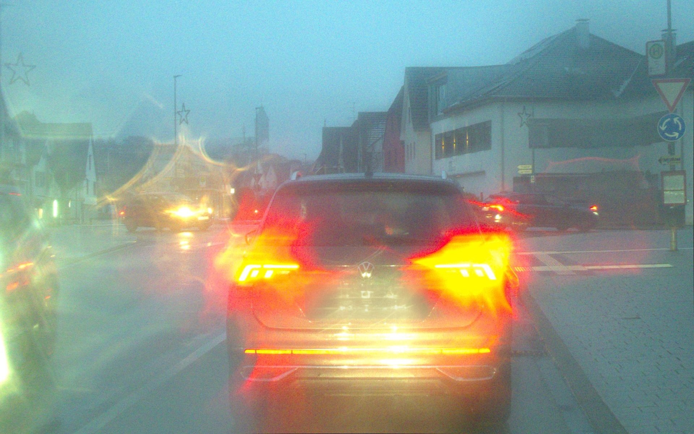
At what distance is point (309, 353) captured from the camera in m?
7.16

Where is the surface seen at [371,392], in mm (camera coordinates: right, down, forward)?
(153, 1027, 7109)

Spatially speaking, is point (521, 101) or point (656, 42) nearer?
point (656, 42)

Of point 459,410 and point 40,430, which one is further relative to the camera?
point 40,430

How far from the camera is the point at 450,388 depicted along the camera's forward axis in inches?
281

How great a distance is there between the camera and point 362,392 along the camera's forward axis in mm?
7108

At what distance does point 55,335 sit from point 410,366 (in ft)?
16.9

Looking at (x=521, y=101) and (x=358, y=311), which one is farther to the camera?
(x=521, y=101)

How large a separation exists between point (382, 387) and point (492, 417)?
0.68 meters

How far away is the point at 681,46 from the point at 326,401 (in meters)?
21.1

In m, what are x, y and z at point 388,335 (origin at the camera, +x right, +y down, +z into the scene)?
(0.25, 0.71, 7.18)

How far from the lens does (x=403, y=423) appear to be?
7.50 metres

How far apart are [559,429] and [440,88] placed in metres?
2.38

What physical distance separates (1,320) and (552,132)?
65.8 m

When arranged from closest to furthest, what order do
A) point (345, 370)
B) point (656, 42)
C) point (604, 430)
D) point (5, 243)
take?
point (345, 370), point (604, 430), point (5, 243), point (656, 42)

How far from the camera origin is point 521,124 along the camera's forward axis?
7257cm

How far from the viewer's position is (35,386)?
32.5ft

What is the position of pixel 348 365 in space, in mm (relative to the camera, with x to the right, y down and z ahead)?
(21, 871, 7121)

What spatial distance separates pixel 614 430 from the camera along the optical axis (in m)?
7.93

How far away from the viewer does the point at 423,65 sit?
7.19 metres

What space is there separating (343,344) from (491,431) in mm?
1128

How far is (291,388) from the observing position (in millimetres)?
7164

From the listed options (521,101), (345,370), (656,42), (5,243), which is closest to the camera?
(345,370)
